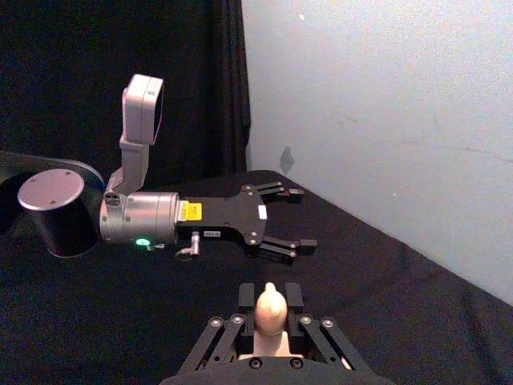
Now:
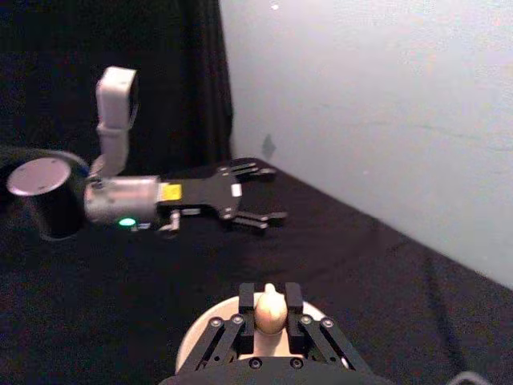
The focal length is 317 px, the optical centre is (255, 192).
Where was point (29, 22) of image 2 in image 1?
[50, 28]
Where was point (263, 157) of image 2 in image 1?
[281, 170]
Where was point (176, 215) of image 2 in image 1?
[196, 237]
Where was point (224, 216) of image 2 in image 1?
[249, 241]
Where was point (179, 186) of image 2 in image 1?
[200, 205]
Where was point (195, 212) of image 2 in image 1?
[216, 234]
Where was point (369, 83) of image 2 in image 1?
[402, 98]
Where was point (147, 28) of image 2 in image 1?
[168, 35]
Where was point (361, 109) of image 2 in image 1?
[393, 125]
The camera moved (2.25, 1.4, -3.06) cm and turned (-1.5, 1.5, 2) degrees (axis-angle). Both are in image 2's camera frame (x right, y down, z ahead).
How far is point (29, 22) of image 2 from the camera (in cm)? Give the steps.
Match in image 1: (50, 28)
Lens distortion: small
Without the rotation = (50, 28) rotated by (1.5, -1.5, -2) degrees = (29, 22)
Parallax in x = 29 - 29 = 0 px, too small to triangulate
Depth by eye ≈ 70.7 cm
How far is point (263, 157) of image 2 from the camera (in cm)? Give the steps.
Match in image 1: (281, 170)
Lens distortion: small
Without the rotation = (281, 170) rotated by (1.5, -1.5, -2) degrees = (272, 161)
Parallax in x = 272 - 263 = 9 px, too small to triangulate
Depth by eye ≈ 88.4 cm
